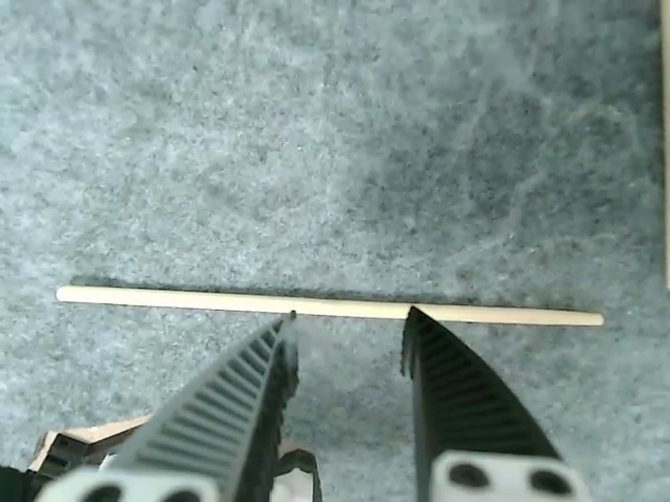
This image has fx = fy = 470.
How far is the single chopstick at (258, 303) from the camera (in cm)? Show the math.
Physical size ≈ 20.0 cm
Edge pixels: (56, 293), (603, 321)
Size in the image = sqrt((603 - 56)^2 + (321 - 293)^2) = 548 px
Distance = focal length * physical size / size in the image = 470 * 20.0 / 548 = 17.2 cm
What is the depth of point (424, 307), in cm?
17.3
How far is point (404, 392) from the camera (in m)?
0.198
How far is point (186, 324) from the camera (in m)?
0.180
